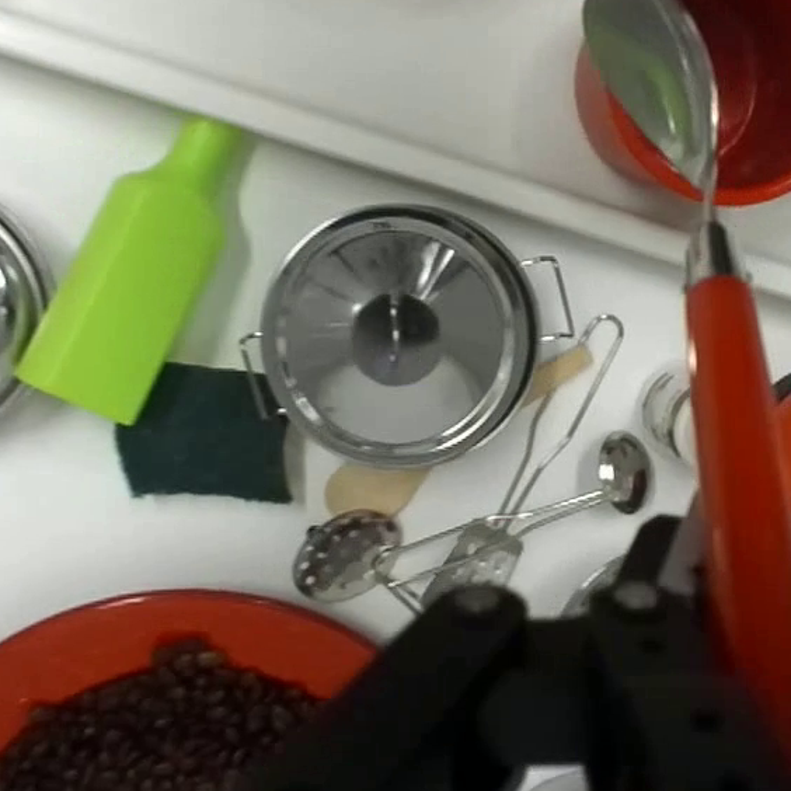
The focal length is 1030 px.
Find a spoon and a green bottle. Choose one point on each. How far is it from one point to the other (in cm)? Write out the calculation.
Spoon: pixel (773, 652), depth: about 12.3 cm
Green bottle: pixel (118, 312), depth: about 36.0 cm
Difference across the image: about 18.8 cm
Depth difference = 36.0 - 12.3 = 23.7 cm
Total distance = sqrt(difference across the image^2 + depth difference^2) = sqrt(18.8^2 + 23.7^2) = 30.3 cm
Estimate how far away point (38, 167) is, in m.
0.381
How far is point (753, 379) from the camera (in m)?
0.157
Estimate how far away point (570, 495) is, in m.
0.441
